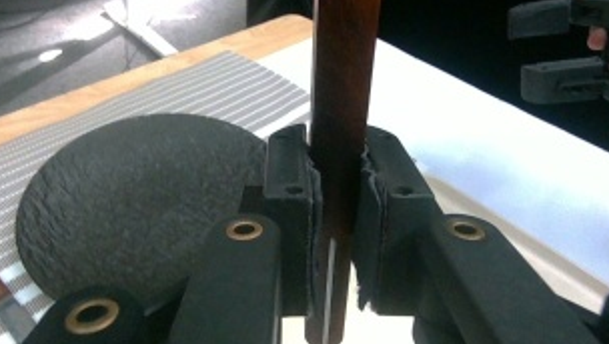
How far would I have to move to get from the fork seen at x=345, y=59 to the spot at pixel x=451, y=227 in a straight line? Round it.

approximately 4 centimeters

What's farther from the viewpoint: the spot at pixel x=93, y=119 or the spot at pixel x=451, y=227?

the spot at pixel x=93, y=119

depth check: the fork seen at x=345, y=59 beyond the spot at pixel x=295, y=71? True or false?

false

